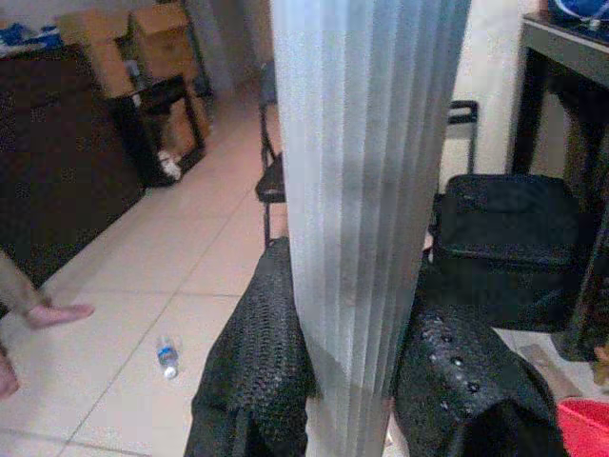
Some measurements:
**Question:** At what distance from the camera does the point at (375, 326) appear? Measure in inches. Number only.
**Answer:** 2.4

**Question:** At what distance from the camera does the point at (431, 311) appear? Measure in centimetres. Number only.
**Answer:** 7.1

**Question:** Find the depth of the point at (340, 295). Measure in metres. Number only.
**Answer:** 0.059

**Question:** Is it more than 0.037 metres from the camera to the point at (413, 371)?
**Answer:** yes

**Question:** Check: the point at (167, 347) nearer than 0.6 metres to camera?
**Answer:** no

